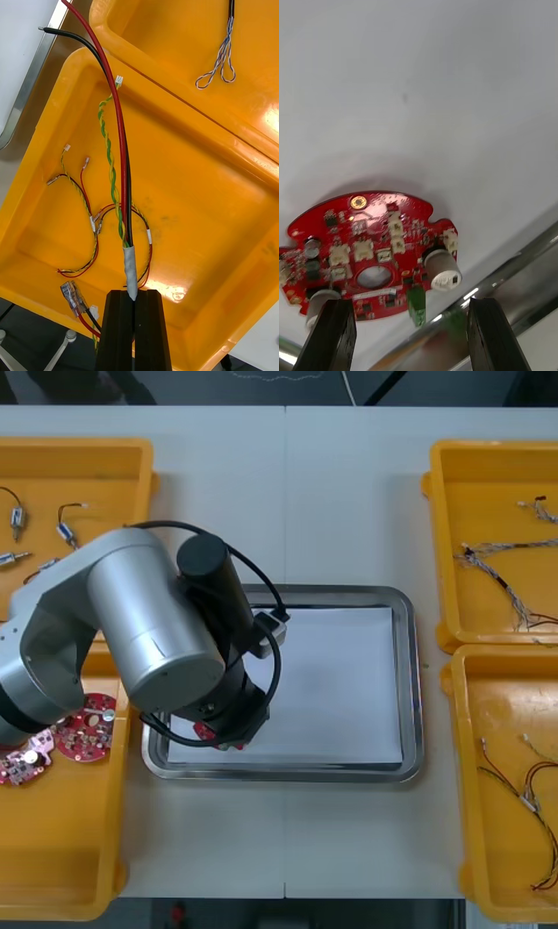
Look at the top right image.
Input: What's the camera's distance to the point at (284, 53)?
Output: 9.8 cm
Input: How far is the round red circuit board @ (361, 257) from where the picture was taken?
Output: 11.6 cm
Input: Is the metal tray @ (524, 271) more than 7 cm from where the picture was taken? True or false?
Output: true
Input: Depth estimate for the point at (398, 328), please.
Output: 16.1 cm
